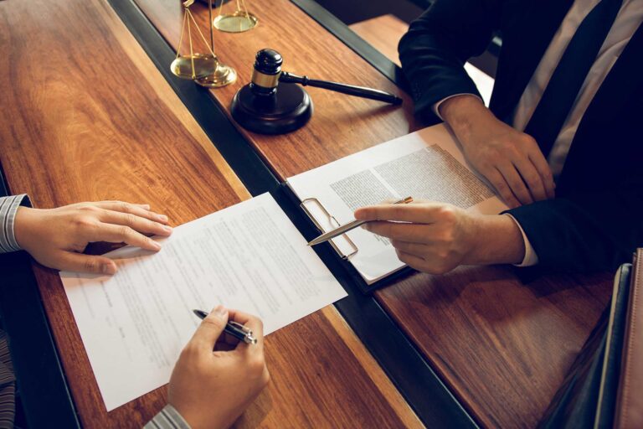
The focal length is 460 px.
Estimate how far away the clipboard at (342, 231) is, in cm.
78.4
